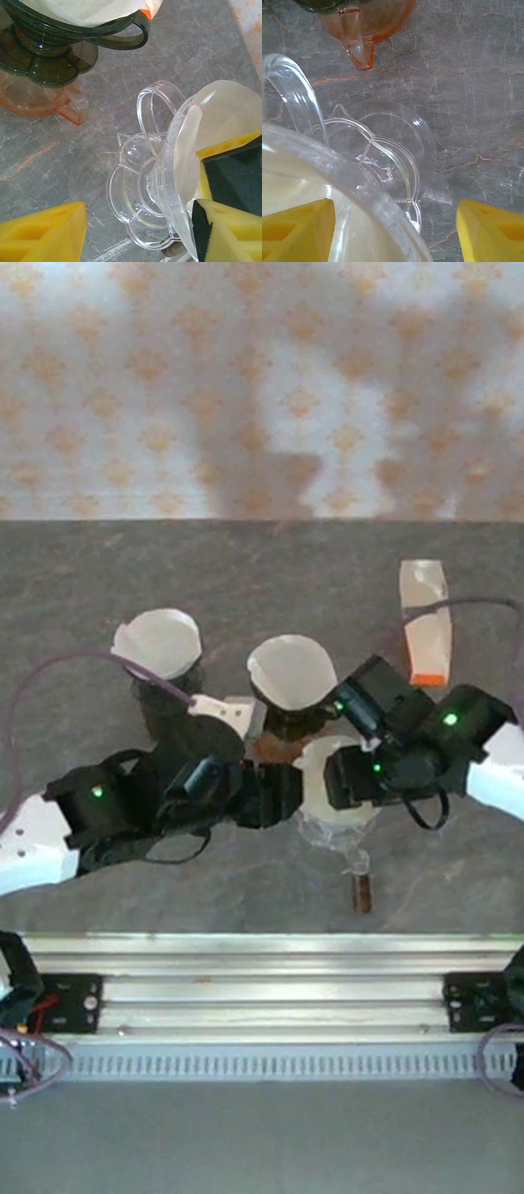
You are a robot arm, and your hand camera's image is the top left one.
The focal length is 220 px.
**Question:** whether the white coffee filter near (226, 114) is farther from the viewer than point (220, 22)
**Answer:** No.

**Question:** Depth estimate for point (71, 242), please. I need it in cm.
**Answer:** 7.6 centimetres.

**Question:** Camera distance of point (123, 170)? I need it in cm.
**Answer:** 16.9 centimetres.

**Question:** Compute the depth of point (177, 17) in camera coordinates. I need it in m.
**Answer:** 0.436 metres.

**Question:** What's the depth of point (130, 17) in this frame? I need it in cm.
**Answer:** 13.6 centimetres.

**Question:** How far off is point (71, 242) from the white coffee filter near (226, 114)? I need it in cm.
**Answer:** 10.4 centimetres.

